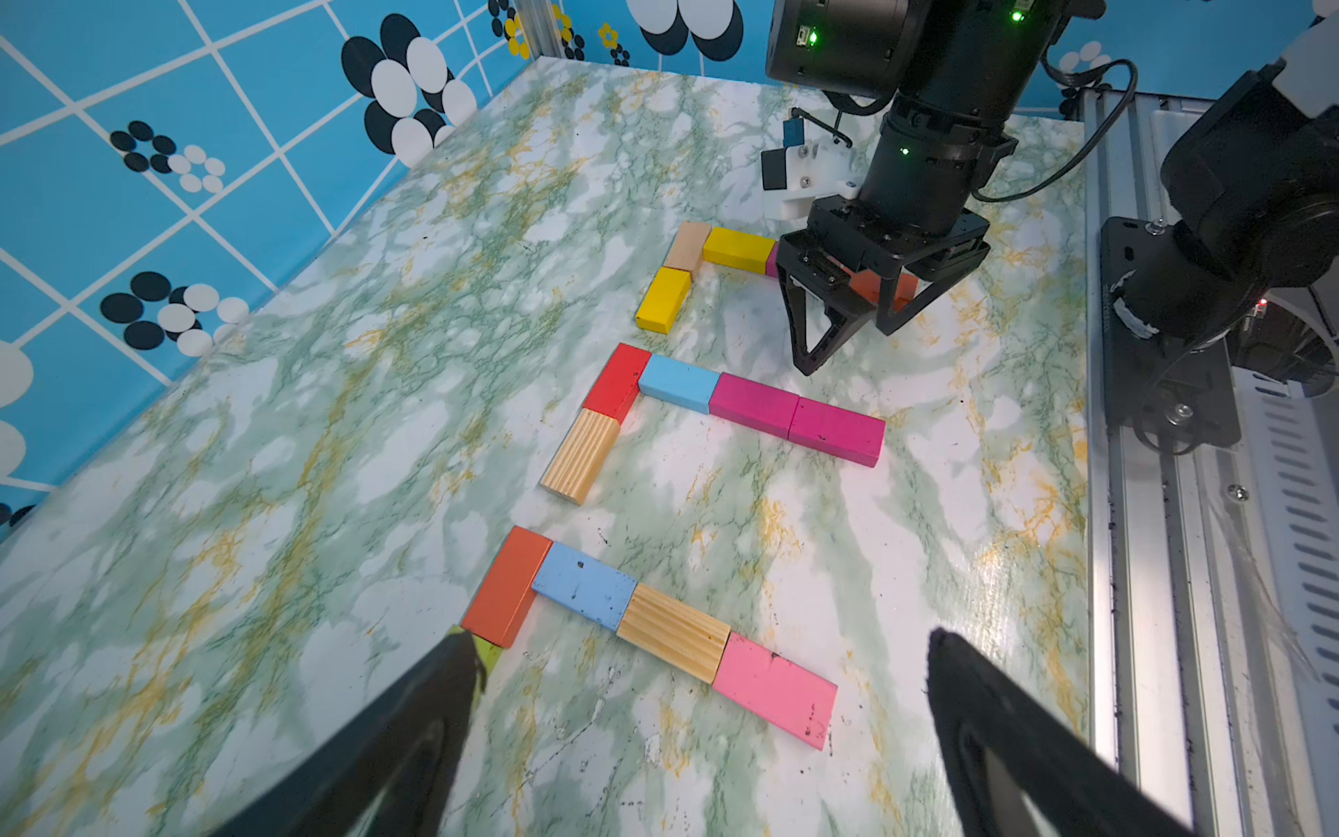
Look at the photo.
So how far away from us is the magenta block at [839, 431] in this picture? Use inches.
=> 12.6
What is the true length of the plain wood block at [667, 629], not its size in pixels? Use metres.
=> 0.058
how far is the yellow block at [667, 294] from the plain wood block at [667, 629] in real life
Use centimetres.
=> 24.5
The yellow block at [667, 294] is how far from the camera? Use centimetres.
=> 40.1
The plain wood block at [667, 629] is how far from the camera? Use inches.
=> 10.5
